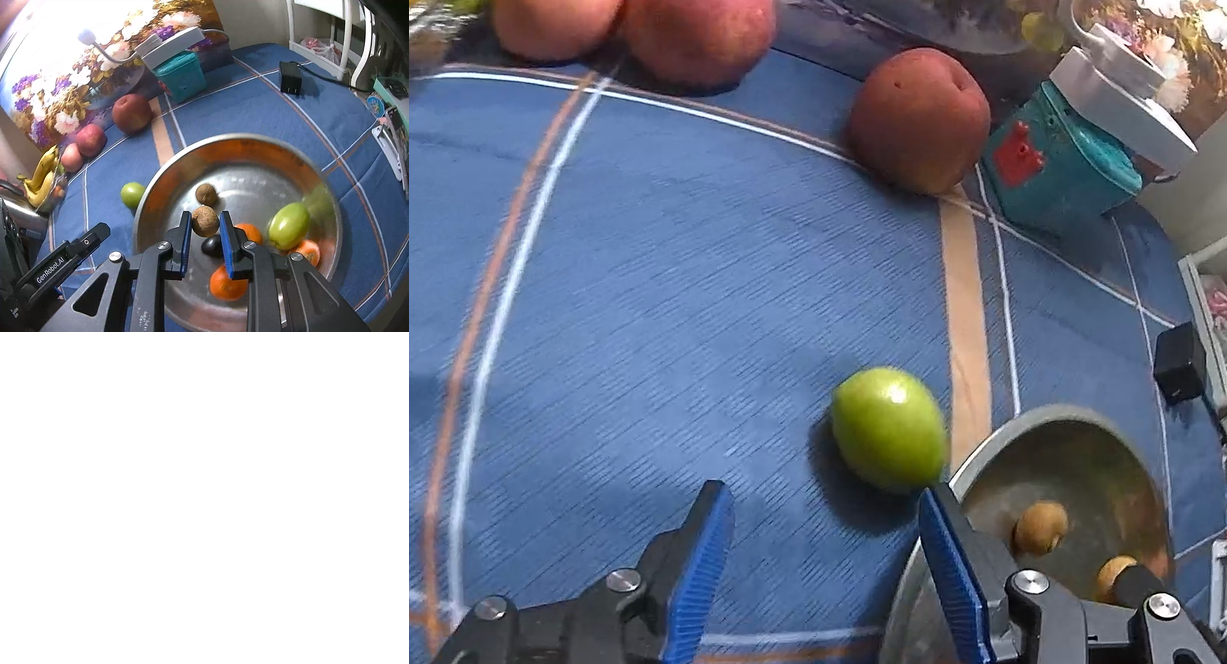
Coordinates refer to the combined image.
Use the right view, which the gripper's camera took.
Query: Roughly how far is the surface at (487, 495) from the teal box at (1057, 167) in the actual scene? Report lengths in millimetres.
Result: 325
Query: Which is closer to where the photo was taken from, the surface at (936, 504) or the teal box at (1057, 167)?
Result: surface at (936, 504)
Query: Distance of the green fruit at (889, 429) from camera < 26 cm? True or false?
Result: True.
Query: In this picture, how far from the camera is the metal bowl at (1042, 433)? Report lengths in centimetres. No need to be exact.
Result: 19
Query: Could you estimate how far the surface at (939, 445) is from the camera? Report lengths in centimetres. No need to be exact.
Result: 16
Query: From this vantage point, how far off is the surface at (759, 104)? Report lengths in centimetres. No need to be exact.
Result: 23
